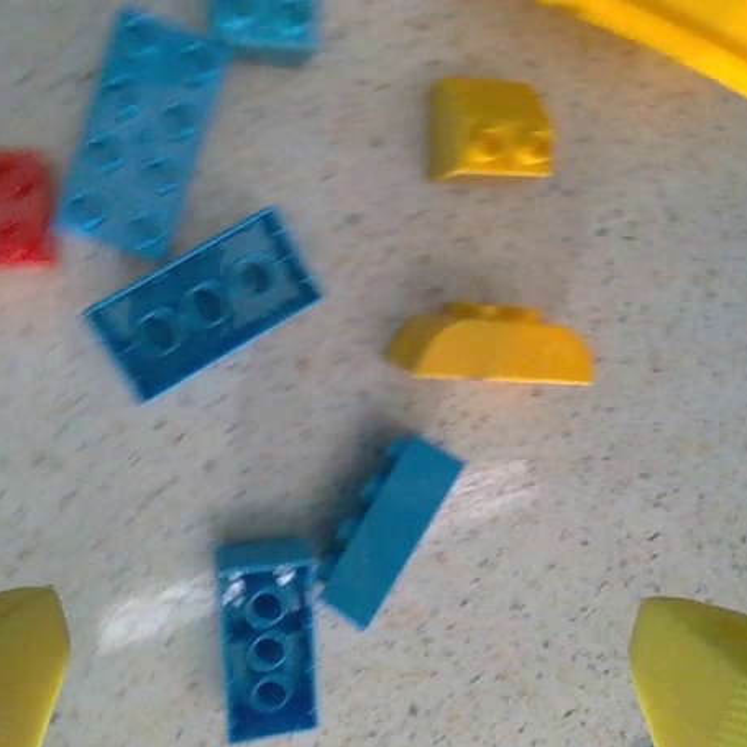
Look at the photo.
Prompt: Which side is the blue brick at pixel (x=237, y=286) on compared to the blue lego at pixel (x=368, y=554) in the image, right or left? Return JSON.
Response: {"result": "left"}

Prompt: Using the blue lego at pixel (x=368, y=554) as the anchor, which vertical direction in the image is the blue brick at pixel (x=237, y=286)? Answer up or down. Return JSON.
Response: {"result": "up"}

